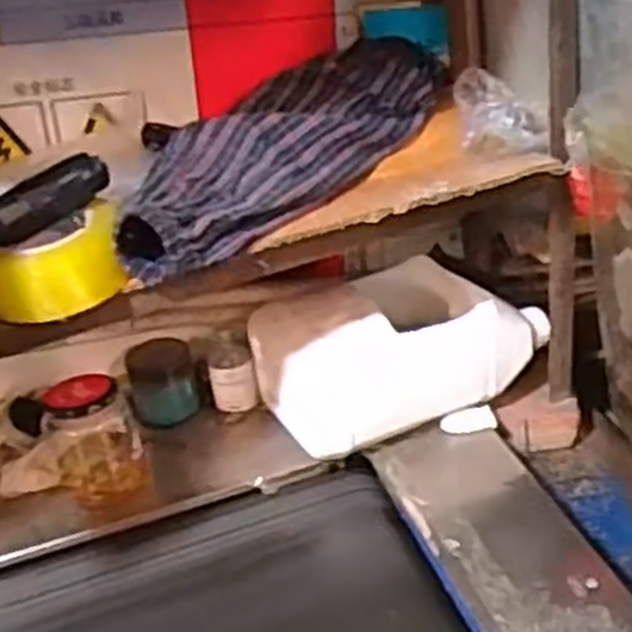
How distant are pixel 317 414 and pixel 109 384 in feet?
0.67

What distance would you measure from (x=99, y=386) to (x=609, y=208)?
513mm

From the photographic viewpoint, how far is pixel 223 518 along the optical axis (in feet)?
3.10

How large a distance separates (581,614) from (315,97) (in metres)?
0.53

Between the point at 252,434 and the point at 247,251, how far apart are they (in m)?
0.32

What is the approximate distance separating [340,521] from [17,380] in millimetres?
396

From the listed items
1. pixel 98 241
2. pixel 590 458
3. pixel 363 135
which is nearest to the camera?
pixel 98 241

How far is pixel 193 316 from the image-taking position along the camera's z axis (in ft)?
3.56

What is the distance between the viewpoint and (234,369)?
41.78 inches

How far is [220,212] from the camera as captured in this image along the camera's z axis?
2.600ft

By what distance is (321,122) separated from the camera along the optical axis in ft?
2.94

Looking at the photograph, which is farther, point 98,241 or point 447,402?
point 447,402

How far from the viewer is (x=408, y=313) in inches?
41.88

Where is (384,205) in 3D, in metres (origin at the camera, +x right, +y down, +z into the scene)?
(0.060, -0.095, 0.820)

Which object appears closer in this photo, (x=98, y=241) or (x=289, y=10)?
(x=98, y=241)

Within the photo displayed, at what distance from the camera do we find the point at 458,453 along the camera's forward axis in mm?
950

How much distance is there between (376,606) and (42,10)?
0.62m

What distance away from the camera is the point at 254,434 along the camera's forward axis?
1.05m

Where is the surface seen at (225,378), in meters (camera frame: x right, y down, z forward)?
(-0.099, 0.070, 1.064)

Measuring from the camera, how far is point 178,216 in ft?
2.55

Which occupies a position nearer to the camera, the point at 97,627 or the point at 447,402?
the point at 97,627

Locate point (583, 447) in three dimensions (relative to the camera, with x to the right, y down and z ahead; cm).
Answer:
(29.8, 14.7, 102.9)

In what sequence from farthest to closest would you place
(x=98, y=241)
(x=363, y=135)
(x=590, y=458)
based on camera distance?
(x=590, y=458)
(x=363, y=135)
(x=98, y=241)
